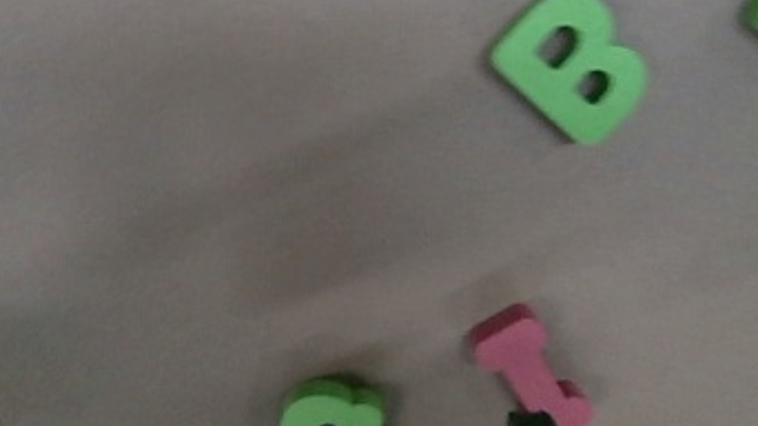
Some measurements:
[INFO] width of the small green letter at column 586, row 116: 2.3 cm
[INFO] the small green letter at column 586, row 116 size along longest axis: 3.2 cm
